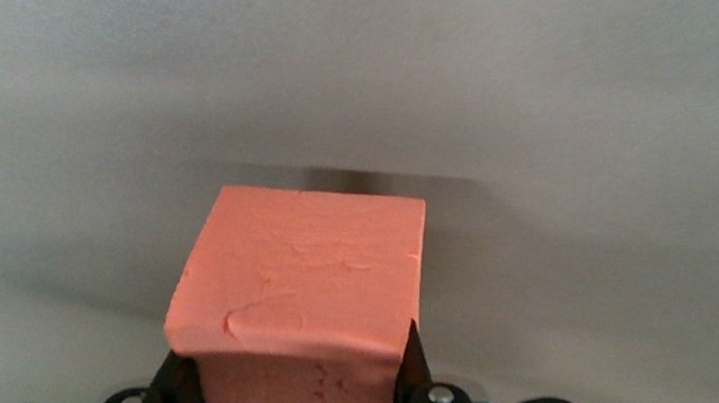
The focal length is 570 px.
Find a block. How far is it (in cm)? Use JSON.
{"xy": [294, 305], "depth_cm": 12.9}
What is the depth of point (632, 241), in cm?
19.3
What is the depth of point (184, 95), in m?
0.21
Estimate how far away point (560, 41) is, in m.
0.18
